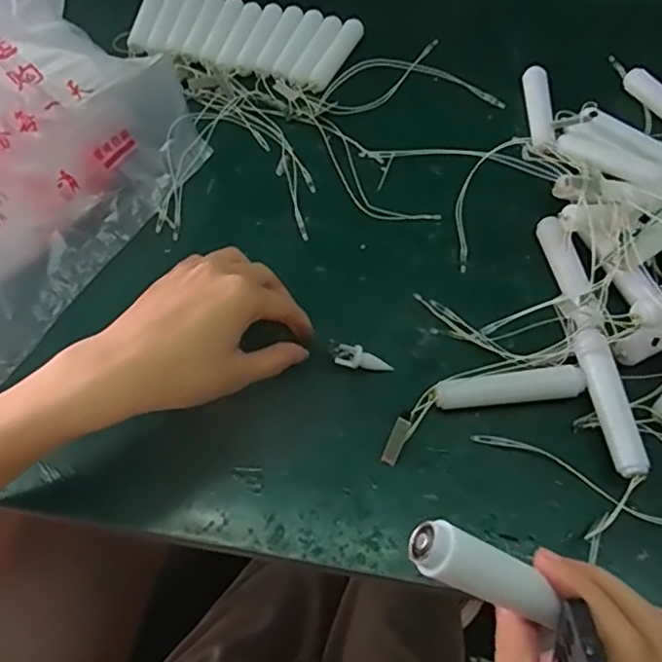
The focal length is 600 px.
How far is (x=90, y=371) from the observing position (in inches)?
11.37

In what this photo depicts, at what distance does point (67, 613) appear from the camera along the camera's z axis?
647mm

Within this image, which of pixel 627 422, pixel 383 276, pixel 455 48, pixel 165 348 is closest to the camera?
pixel 165 348

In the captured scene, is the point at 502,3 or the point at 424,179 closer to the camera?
the point at 424,179

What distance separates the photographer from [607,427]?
1.124 ft

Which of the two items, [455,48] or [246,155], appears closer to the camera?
[246,155]

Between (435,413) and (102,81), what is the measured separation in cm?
31.3

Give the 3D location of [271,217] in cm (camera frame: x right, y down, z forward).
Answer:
(-4.5, -8.5, 45.4)

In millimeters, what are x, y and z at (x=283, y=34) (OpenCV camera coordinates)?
(-43, -269, 548)

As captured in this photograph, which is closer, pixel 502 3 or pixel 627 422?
pixel 627 422

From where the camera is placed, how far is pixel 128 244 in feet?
1.436

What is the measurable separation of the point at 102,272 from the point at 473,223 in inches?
10.57

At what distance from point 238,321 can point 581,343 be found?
206mm

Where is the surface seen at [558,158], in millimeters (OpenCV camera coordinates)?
(174, -133, 463)

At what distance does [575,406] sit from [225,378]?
208 mm

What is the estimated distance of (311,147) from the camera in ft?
1.610

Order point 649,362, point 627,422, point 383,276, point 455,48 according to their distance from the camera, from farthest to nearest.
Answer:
point 455,48 → point 383,276 → point 649,362 → point 627,422

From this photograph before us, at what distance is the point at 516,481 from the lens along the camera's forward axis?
344 mm

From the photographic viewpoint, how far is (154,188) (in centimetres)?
45.8

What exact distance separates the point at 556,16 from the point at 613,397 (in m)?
0.411

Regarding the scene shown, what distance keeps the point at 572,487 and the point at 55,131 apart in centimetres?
39.3

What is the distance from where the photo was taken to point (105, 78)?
1.350ft

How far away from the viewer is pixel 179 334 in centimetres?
30.1
